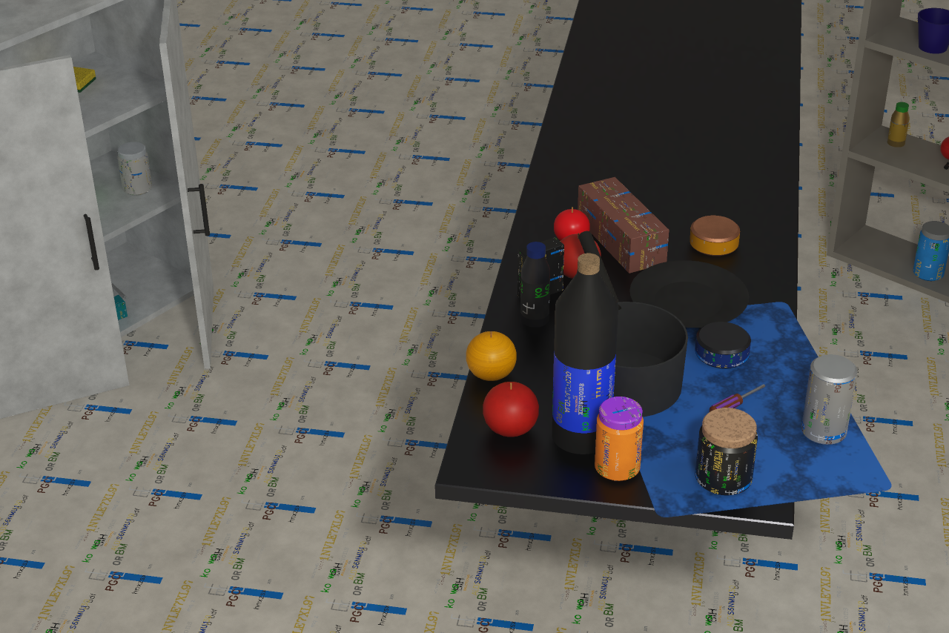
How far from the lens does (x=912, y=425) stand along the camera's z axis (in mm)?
3401

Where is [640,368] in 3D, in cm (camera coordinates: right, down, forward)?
(24.2, 7.6, 225.3)

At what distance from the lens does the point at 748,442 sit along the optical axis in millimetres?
2117

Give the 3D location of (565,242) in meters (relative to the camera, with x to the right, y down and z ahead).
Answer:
(0.152, -0.123, 2.581)

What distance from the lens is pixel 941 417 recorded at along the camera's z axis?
3.421m

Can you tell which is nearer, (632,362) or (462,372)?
(632,362)

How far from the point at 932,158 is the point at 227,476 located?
1845 millimetres

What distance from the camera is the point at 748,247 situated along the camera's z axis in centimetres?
268.8

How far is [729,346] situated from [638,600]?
775 millimetres

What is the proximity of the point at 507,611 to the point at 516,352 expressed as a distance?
774mm

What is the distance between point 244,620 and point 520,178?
174.6cm

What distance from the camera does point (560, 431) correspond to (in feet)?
7.342

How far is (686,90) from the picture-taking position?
3.171 metres

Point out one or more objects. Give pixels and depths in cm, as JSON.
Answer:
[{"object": "screwdriver", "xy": [733, 400], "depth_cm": 231.2}, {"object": "bottle", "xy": [583, 356], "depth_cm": 214.1}]

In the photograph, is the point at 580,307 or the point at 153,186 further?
the point at 153,186

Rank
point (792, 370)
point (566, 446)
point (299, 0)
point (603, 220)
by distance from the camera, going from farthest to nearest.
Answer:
1. point (299, 0)
2. point (603, 220)
3. point (792, 370)
4. point (566, 446)

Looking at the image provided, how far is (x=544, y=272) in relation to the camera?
2.445 meters

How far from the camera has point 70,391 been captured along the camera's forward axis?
3.480 metres
